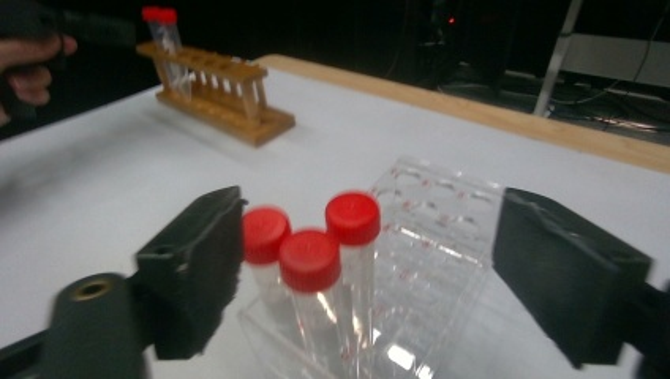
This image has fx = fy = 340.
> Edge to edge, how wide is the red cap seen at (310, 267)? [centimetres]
1.9 cm
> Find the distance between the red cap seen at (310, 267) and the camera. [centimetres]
10.9 cm
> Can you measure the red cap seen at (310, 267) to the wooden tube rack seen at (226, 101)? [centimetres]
42.3 cm
